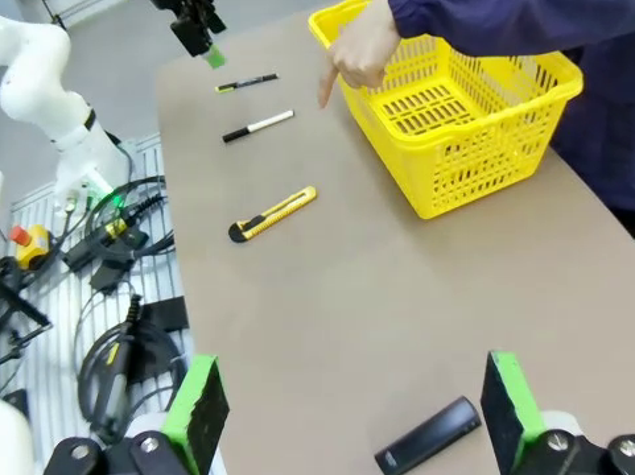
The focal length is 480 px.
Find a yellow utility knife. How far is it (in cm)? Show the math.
Position in the image: (244, 230)
Edge pixels: (231, 237), (316, 194)
Size in the image = sqrt((316 - 231)^2 + (237 - 194)^2) = 95 px
True size: about 14.1 cm
Depth = focal length * true size / size in the image = 480 * 14.1 / 95 = 71.2 cm
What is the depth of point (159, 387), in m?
0.71
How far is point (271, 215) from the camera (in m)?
0.69
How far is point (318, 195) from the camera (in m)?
0.72
